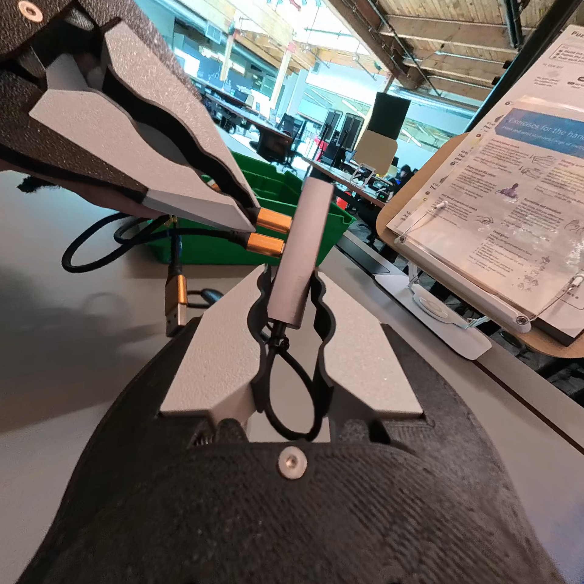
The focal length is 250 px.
Work out how far the spot at 544,104 is from the camera's viewpoint. I need it in cm.
38.1
What depth does the camera see the spot at 564,526 at in cm?
22.0
The spot at 442,231 is less than 80cm from camera, true?
yep
Would the spot at 2,233 be farther from the viewpoint than the spot at 298,311?
yep
Depth difference? the spot at 270,175 vs. the spot at 19,459. I need it in cm.
37.0
